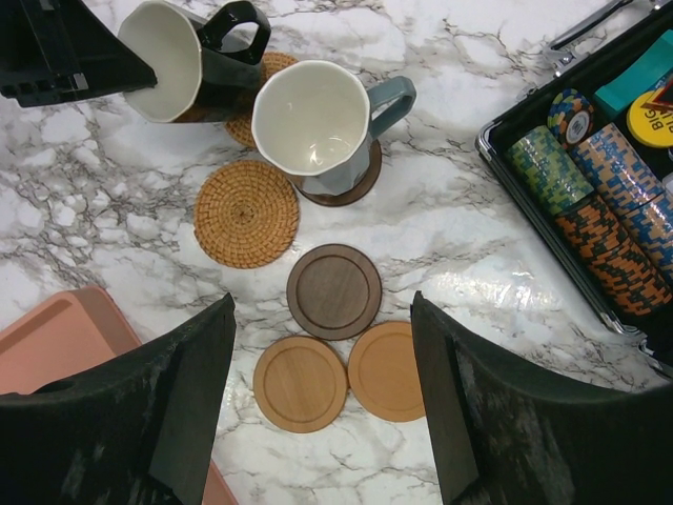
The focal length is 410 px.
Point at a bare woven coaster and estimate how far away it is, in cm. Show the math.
Location: (246, 213)
Edges: (246, 160), (246, 267)
Span in pixels = 267 - 160 = 107 px
Actual span ~ 10.6 cm
Depth = focal length * actual span / span in pixels = 410 * 10.6 / 107 = 40.6 cm
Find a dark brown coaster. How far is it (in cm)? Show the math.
Location: (334, 289)
Edges: (334, 244), (334, 340)
Span in pixels = 340 - 244 = 96 px
Actual span ~ 8.9 cm
Depth = focal length * actual span / span in pixels = 410 * 8.9 / 96 = 38.0 cm
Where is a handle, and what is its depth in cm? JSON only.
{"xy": [398, 89], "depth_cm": 29.0}
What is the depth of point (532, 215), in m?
0.341
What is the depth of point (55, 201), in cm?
44.1
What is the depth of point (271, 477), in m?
0.388
